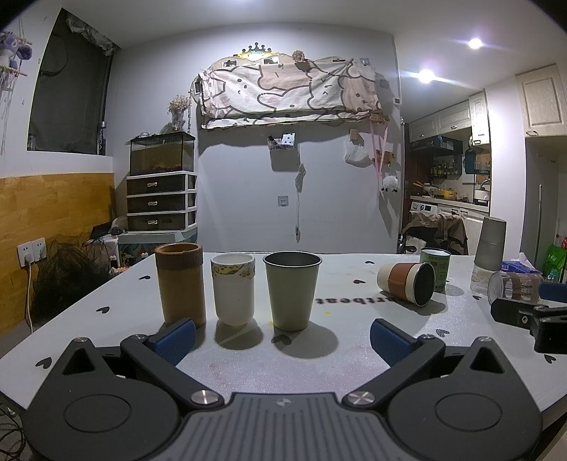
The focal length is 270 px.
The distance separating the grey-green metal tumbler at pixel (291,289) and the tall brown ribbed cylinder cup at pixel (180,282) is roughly 0.15m.
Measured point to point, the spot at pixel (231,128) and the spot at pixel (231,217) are 0.47m apart.
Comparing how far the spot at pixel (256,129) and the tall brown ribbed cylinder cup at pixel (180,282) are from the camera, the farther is the spot at pixel (256,129).
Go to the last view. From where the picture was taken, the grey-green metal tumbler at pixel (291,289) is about 0.36m away.
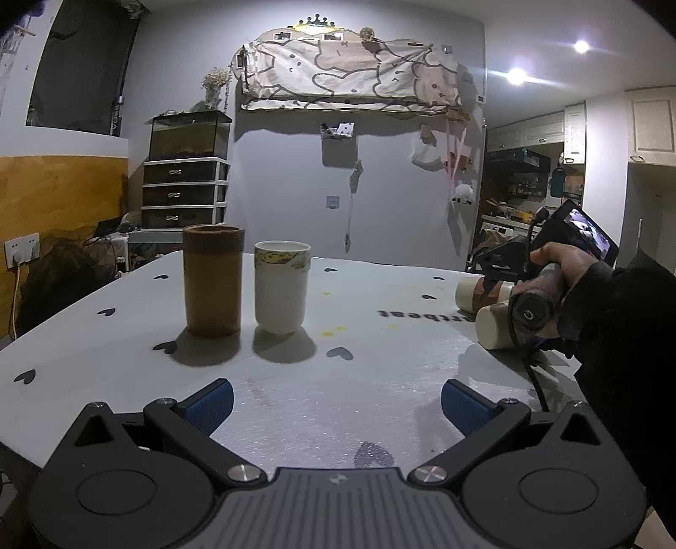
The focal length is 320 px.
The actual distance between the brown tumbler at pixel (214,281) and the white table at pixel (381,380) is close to 0.20m.
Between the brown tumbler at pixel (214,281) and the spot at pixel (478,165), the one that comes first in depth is the brown tumbler at pixel (214,281).
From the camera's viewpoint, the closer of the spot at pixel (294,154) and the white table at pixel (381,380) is the white table at pixel (381,380).
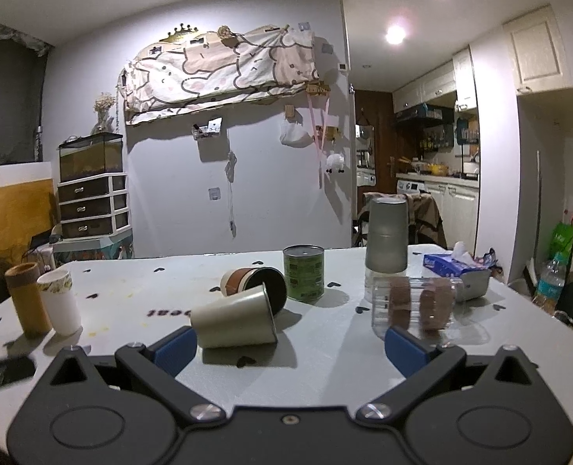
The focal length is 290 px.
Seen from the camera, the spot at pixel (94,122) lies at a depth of 1.24m.
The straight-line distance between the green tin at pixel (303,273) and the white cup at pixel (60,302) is 0.41m.
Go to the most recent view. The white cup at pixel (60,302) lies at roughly 0.35m from the camera.
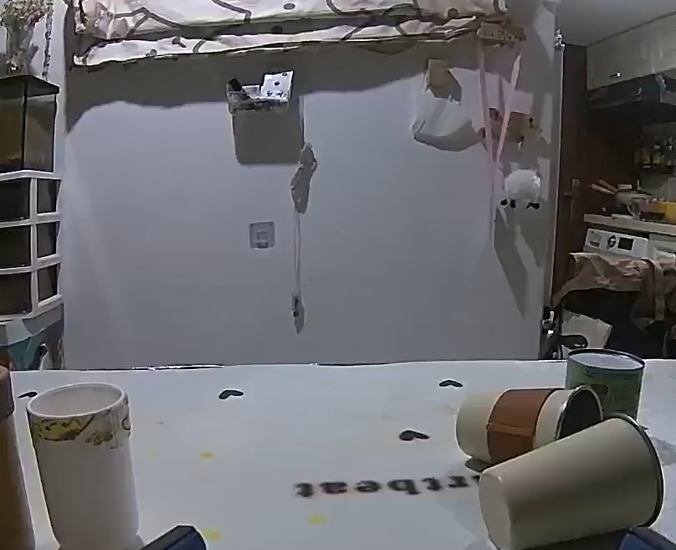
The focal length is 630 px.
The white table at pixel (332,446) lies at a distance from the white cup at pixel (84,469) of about 0.25m.
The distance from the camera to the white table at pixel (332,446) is 0.53m.
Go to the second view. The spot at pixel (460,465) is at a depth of 0.06m.
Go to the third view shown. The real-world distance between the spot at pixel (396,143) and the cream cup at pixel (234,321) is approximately 3.44m.
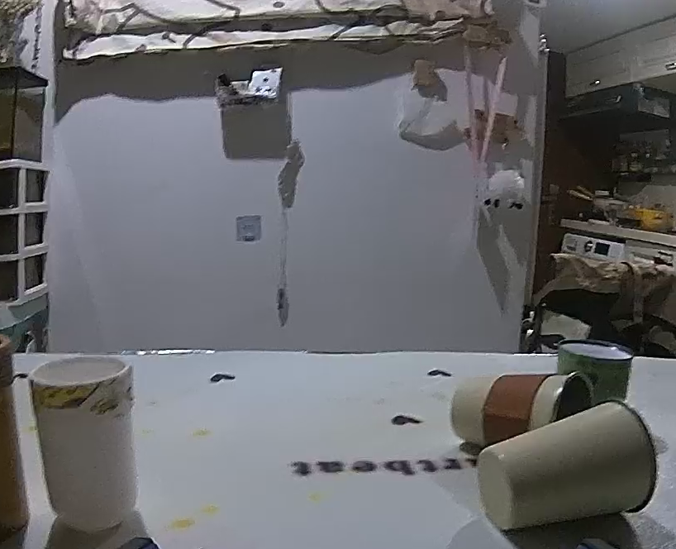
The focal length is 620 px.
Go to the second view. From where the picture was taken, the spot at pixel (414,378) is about 0.30m away.
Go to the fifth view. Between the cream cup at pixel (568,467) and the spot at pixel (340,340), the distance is 1.06m.
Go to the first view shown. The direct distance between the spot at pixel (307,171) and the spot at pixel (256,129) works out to 0.35m.
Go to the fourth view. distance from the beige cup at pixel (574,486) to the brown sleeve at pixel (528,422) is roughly 0.09m
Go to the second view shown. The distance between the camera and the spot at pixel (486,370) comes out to 0.33m.
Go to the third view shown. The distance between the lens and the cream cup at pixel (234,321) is 0.33m.
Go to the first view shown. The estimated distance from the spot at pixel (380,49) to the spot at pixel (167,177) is 1.38m.
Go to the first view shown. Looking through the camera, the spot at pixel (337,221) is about 1.37m away.
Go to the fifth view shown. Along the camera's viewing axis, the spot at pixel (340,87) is 1.33m out.
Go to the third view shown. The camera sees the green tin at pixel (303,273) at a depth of 0.48m.
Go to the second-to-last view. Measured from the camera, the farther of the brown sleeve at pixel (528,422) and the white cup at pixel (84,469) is the brown sleeve.
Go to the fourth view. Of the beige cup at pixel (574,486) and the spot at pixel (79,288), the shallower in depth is the beige cup at pixel (574,486).
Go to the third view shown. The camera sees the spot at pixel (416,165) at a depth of 2.91m.
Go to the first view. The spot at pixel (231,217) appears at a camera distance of 1.38m.
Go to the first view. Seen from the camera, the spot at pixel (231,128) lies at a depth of 1.25m.
